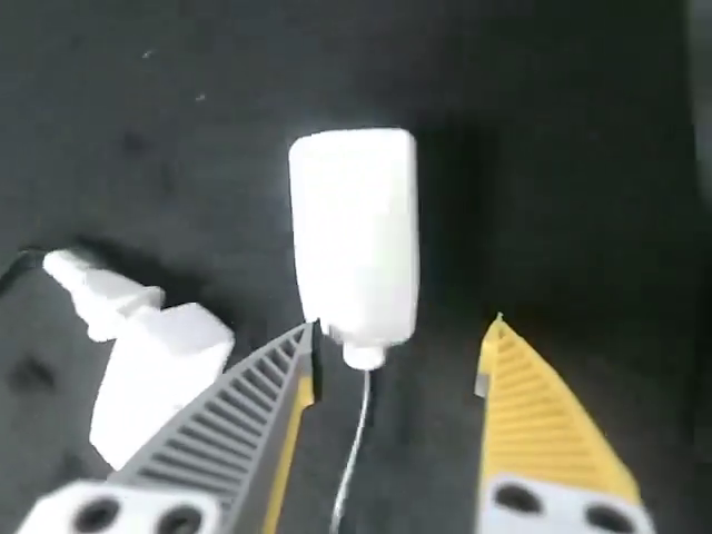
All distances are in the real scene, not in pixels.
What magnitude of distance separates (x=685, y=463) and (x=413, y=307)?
7.5cm

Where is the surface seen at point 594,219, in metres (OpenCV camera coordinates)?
(0.060, -0.010, 0.121)

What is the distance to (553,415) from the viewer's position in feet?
0.305

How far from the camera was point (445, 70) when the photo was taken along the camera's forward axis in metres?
0.130

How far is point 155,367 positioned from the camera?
0.153 meters

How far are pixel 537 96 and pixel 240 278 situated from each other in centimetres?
10.1

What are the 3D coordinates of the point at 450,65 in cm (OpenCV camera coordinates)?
(2.7, -5.0, 12.9)

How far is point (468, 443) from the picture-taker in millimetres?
142

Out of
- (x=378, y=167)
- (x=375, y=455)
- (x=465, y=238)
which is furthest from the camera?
(x=375, y=455)

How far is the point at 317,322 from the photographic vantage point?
0.409 ft

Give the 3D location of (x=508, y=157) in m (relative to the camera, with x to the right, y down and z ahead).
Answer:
(0.041, -0.026, 0.127)

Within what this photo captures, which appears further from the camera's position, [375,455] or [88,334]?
[88,334]

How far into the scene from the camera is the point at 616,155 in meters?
0.117

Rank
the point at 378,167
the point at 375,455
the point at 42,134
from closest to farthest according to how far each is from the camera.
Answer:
the point at 378,167 < the point at 375,455 < the point at 42,134

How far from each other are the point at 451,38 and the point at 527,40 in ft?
0.061

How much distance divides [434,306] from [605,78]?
0.226 ft

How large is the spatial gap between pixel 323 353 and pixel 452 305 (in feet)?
0.142

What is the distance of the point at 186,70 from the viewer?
0.162 metres

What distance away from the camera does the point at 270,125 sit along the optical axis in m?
0.153

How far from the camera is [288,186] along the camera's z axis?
0.153 m

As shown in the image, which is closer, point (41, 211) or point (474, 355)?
point (474, 355)
